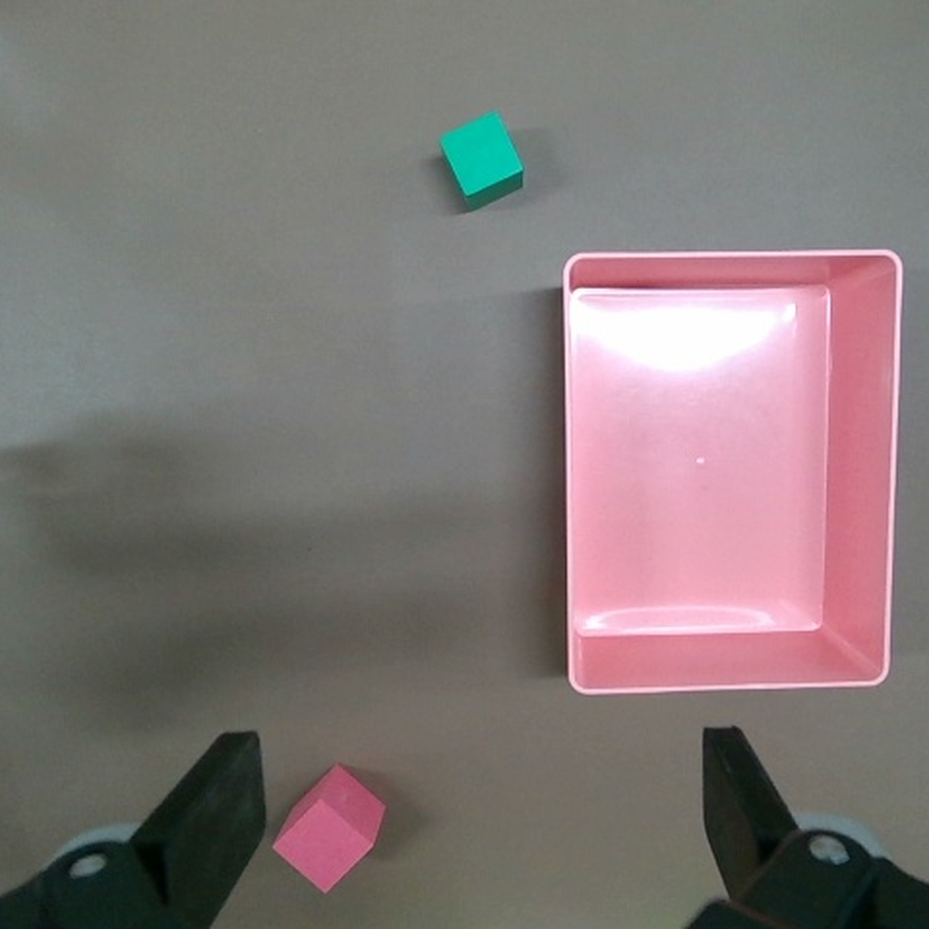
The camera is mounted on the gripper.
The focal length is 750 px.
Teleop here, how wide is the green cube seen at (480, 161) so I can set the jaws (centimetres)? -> ~5.3 centimetres.
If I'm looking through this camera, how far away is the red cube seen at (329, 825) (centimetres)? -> ~60.8 centimetres.
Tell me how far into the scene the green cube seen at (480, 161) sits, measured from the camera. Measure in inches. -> ~22.3 inches.
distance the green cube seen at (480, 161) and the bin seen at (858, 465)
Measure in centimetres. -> ~37.9 centimetres.
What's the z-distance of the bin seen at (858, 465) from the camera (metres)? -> ~0.596 metres.
